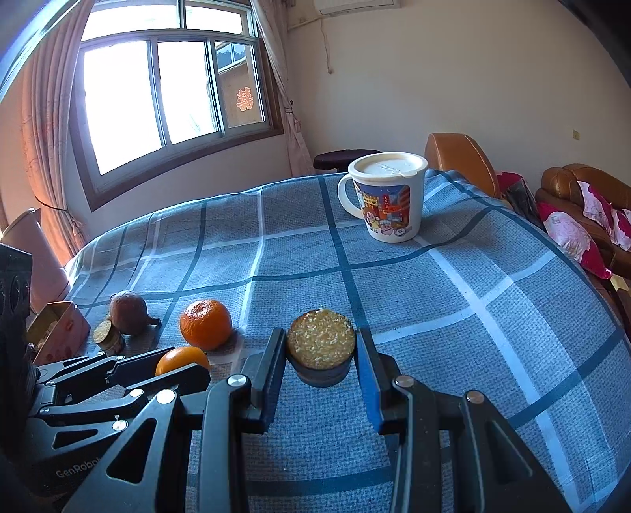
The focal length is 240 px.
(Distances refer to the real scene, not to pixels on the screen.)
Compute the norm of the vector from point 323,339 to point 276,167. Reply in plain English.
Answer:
Just about 2.262m.
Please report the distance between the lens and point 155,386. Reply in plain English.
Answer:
It's roughly 0.095m from the lens.
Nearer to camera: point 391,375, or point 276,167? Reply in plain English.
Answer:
point 391,375
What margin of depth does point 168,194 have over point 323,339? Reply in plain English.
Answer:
1.101m behind.
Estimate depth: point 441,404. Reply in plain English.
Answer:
Looks like 0.065m.
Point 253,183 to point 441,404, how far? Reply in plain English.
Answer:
It's about 2.057m.
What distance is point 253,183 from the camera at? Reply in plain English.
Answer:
Around 1.879m.
